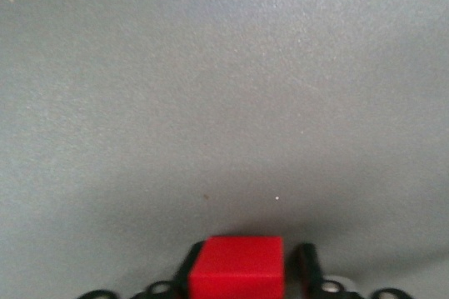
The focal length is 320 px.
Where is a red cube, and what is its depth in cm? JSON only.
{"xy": [236, 277], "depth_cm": 11.6}
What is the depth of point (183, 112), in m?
0.142
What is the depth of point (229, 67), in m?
0.139
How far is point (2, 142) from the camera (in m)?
0.144
